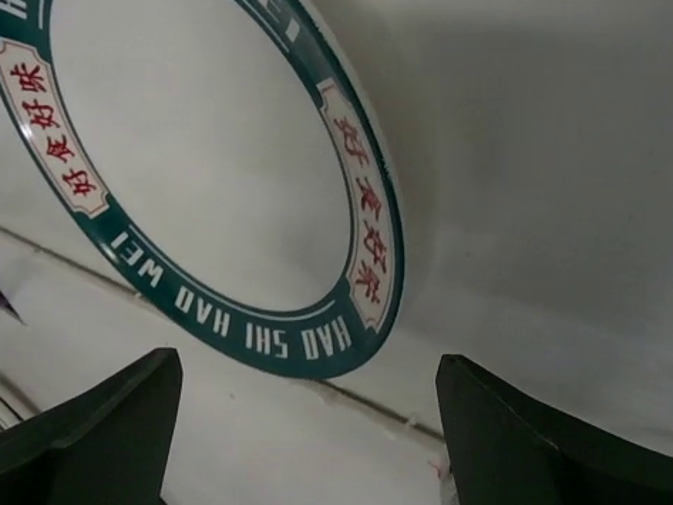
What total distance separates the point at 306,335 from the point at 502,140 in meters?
0.106

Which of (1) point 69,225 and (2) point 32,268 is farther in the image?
(2) point 32,268

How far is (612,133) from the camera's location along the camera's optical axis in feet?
0.360

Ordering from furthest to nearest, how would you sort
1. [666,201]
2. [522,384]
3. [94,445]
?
1. [522,384]
2. [666,201]
3. [94,445]

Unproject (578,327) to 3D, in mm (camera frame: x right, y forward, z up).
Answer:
(60, 141, -19)

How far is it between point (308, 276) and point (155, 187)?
0.239 feet

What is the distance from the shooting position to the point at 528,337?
15.3cm

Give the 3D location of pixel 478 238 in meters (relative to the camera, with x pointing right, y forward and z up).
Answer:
(0.036, 0.142, 0.003)

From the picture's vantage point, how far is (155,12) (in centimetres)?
15.8

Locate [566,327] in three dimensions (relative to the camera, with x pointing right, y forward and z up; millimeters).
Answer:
(58, 143, -19)

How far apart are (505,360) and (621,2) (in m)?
0.098

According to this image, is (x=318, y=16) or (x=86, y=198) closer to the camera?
(x=318, y=16)

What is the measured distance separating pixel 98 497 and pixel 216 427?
264 millimetres

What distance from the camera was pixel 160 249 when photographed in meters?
0.239

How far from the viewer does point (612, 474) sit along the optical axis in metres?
0.070

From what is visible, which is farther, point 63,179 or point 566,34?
point 63,179

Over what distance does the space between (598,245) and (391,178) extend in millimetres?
48

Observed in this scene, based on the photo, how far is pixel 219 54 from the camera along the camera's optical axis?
15.4 centimetres

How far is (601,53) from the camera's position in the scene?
0.103 meters

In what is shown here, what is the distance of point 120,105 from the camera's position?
0.196 meters

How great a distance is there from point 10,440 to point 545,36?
0.116m

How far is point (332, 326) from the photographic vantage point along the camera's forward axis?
0.621 feet

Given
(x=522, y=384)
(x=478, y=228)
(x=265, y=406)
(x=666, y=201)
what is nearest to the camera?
(x=666, y=201)
